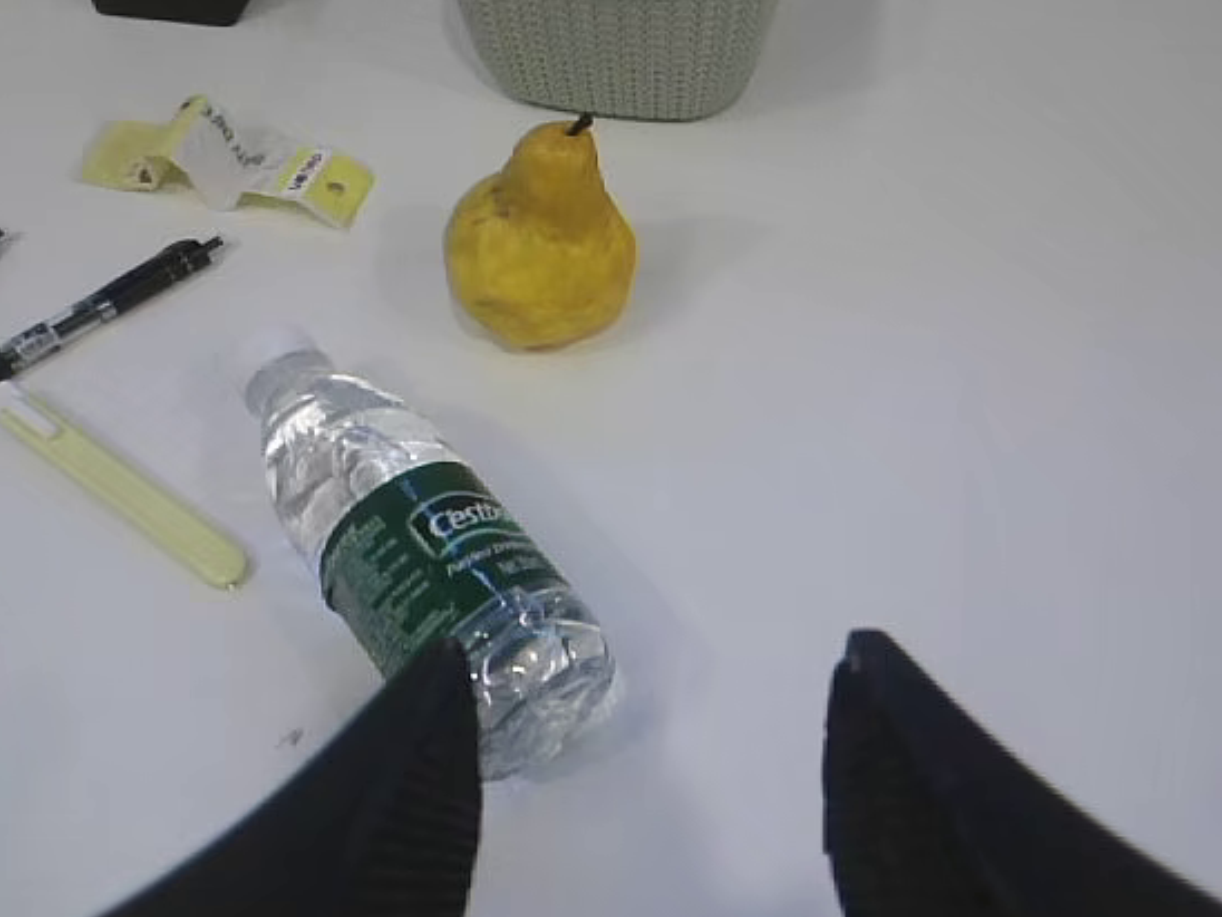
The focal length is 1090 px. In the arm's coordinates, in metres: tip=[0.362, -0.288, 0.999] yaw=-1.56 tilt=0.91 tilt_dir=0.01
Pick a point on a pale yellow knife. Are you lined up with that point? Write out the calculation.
Pale yellow knife: pixel (175, 527)
Where the gripper would land if lowered vertically: (638, 885)
Gap right in the image ≈ -0.159 m
Gap up in the image ≈ 0.120 m
Image right, in the arm's axes = (cos(yaw), sin(yaw)) = (cos(-1.56), sin(-1.56)) = (0.011, -1.000)
Image up, in the arm's axes = (-sin(yaw), cos(yaw)) = (1.000, 0.011)
Move = gap right × image right + gap up × image up = -0.159 × (0.011, -1.000) + 0.120 × (1.000, 0.011) = (0.118, 0.160) m
New position = tip + move = (0.362, -0.288) + (0.118, 0.160) = (0.480, -0.128) m
Distance to move = √(0.118² + 0.160²) = 0.199 m
Lined up (within 0.02 m)? 0.199 ≥ 0.02, so no
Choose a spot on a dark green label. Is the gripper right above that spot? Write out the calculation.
Dark green label: pixel (418, 556)
Where the gripper would land if lowered vertically: (638, 885)
Gap right in the image ≈ -0.063 m
Gap up in the image ≈ 0.086 m
Image right, in the arm's axes = (cos(yaw), sin(yaw)) = (cos(-1.56), sin(-1.56)) = (0.011, -1.000)
Image up, in the arm's axes = (-sin(yaw), cos(yaw)) = (1.000, 0.011)
Move = gap right × image right + gap up × image up = -0.063 × (0.011, -1.000) + 0.086 × (1.000, 0.011) = (0.085, 0.064) m
New position = tip + move = (0.362, -0.288) + (0.085, 0.064) = (0.447, -0.224) m
Distance to move = √(0.085² + 0.064²) = 0.106 m
Lined up (within 0.02 m)? 0.106 ≥ 0.02, so no
